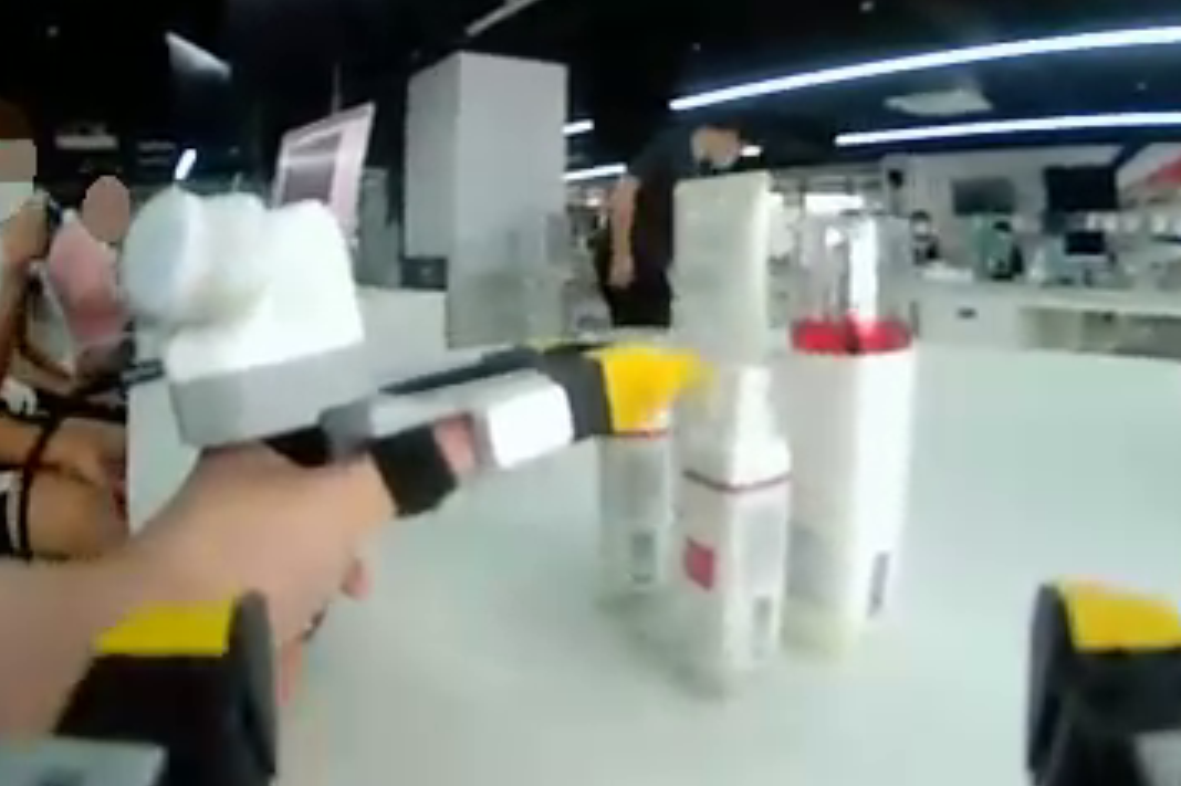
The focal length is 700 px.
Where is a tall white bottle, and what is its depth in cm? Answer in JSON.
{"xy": [731, 492], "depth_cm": 20.9}
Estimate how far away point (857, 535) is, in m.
0.235
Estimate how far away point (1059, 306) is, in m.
2.415
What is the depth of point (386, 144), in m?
5.718
